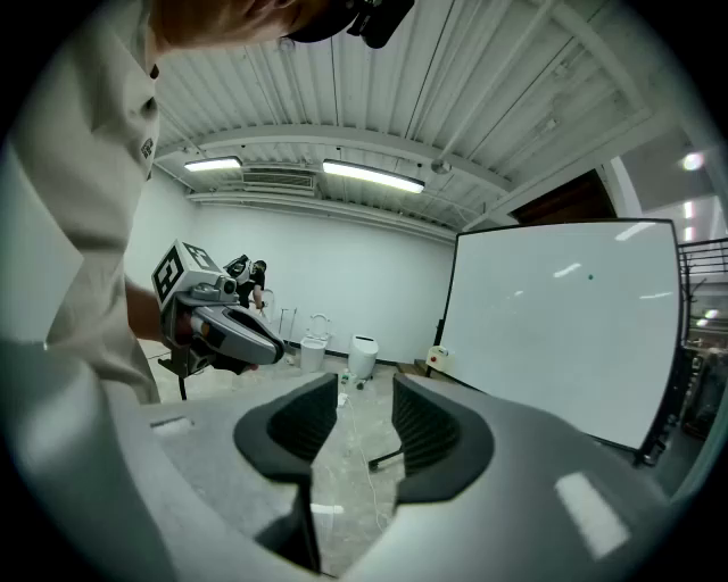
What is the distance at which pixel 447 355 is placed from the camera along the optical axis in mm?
875

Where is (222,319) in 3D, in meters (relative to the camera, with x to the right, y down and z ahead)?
(-0.150, 0.030, 0.151)

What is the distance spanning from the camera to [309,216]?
298.2 centimetres

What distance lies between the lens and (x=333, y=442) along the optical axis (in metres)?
1.12

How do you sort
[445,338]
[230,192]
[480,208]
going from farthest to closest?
[230,192]
[480,208]
[445,338]

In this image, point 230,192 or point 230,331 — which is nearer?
point 230,331

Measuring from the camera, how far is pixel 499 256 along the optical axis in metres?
0.77

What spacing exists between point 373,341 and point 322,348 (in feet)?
2.67

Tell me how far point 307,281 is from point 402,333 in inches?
76.81

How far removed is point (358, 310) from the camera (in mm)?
3011

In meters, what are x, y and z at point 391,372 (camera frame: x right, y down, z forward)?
(0.461, 1.363, 2.726)

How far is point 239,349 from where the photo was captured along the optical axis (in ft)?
0.48

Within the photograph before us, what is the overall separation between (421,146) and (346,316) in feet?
8.77

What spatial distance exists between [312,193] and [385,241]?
59.31 inches

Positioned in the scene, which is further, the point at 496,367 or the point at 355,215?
the point at 355,215

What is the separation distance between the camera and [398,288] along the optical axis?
309.9cm

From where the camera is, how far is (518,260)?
2.257ft

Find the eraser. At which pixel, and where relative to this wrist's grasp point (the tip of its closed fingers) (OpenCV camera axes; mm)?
(440,359), offset (431, 328, 770)
